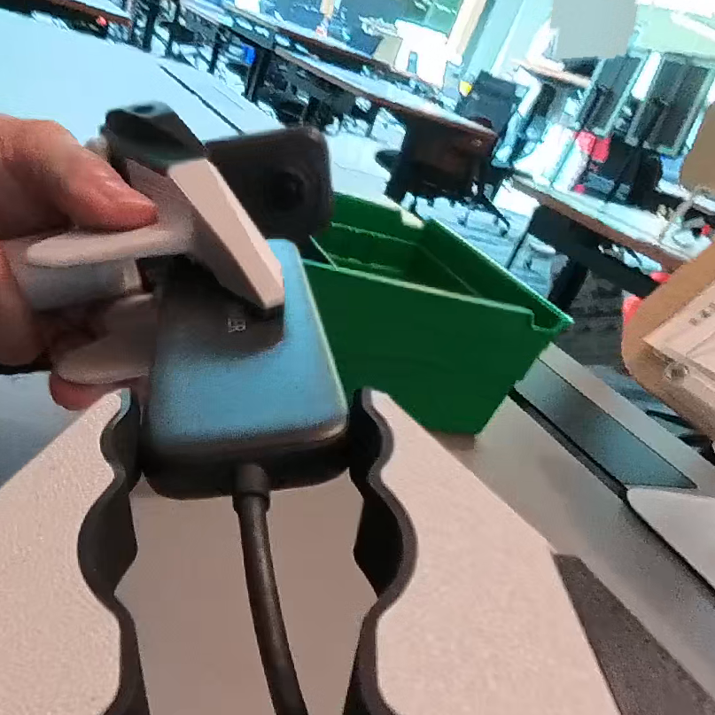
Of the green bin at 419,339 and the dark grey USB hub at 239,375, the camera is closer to the dark grey USB hub.
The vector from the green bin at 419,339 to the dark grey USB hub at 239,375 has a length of thirty-three centimetres.
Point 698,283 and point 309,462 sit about forty-five centimetres from each other.
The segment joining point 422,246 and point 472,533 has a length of fifty-nine centimetres.
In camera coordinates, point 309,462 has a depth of thirteen centimetres.
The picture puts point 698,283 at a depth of fifty-two centimetres.
